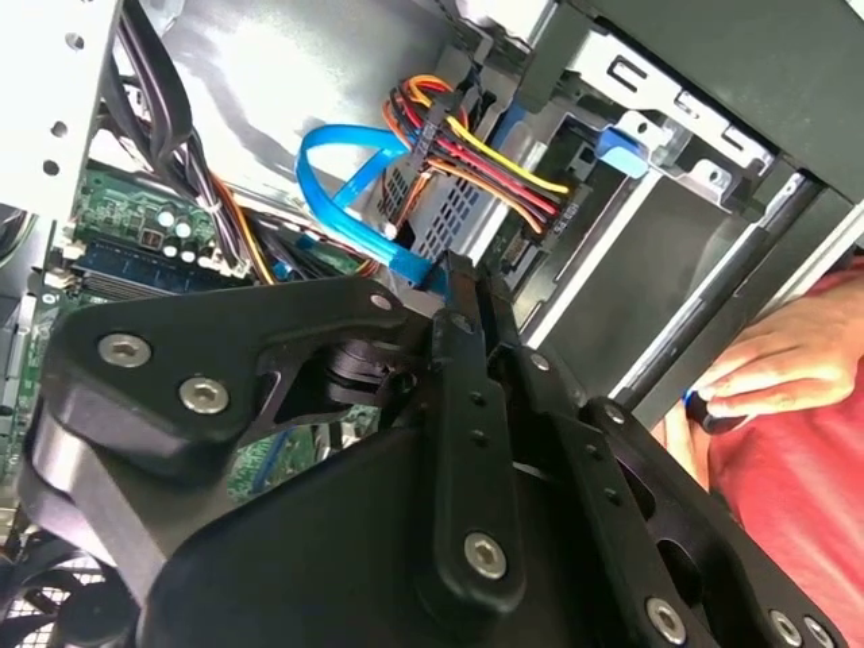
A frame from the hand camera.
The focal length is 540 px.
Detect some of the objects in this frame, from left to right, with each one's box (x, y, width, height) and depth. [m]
- black cooling fan: [0, 532, 138, 116]; 0.316 m
- green circuit board: [74, 170, 141, 81]; 0.275 m
- black cable bundle: [99, 0, 152, 267]; 0.181 m
- green circuit board: [228, 425, 88, 77]; 0.346 m
- black cable bundle: [255, 221, 87, 60]; 0.264 m
- multicolored wire bundle: [383, 76, 187, 158]; 0.164 m

